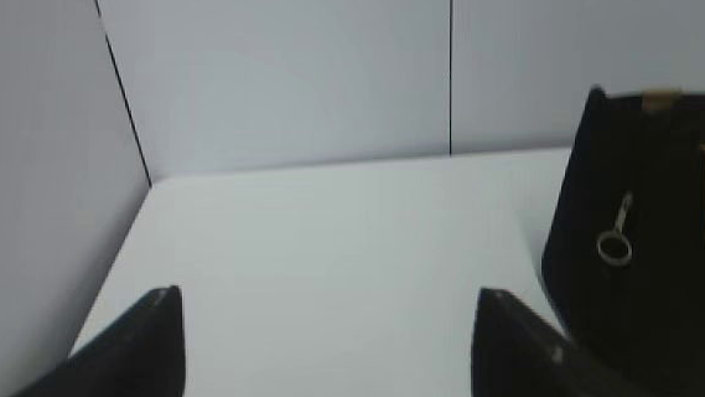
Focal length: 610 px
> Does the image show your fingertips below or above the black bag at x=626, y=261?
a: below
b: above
a
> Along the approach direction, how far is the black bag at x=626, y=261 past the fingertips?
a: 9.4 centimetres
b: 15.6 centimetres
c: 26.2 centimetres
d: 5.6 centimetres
c
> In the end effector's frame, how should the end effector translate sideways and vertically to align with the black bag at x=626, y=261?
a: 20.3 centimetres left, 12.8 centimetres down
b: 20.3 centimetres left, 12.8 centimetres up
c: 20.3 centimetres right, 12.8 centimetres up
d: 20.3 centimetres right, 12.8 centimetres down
d
